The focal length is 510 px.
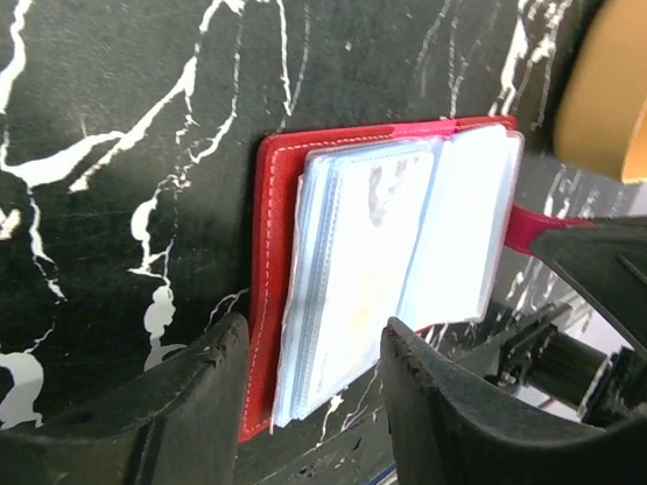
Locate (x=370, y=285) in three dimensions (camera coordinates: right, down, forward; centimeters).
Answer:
(1.6, 1.5, 17.3)

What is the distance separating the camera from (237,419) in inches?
5.00

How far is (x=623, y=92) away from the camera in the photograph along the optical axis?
254 mm

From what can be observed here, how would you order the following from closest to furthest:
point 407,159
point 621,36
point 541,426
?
point 541,426
point 407,159
point 621,36

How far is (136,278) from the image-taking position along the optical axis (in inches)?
4.58

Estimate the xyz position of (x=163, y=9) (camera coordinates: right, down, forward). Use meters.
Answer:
(-0.031, -0.045, 0.098)

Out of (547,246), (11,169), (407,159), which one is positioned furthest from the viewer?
(547,246)

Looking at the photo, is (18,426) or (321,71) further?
(321,71)

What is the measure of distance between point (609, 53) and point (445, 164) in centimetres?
14.0

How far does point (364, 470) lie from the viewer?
0.942 feet

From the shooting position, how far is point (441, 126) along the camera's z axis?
0.616ft

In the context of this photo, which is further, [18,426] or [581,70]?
[581,70]

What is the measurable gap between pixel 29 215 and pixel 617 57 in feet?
0.897

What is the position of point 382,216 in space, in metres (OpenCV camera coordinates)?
(0.019, -0.008, 0.163)

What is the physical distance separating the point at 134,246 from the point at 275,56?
0.056 meters

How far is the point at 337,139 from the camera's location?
14.7 centimetres

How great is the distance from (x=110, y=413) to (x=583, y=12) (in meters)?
0.289

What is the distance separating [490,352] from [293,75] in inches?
12.84

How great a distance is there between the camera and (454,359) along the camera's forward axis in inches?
12.98

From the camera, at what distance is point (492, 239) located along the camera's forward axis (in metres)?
0.238

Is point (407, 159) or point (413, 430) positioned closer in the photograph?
point (413, 430)

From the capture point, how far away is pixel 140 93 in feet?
0.329

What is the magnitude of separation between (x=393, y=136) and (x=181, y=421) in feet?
0.387
